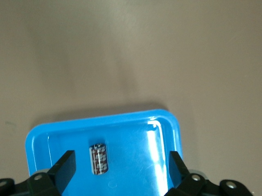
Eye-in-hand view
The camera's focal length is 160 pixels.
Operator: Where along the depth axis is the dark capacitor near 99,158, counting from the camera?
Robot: approximately 10.7 inches
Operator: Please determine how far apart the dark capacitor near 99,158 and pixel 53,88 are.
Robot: approximately 6.0 inches
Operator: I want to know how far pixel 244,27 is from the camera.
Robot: approximately 11.8 inches
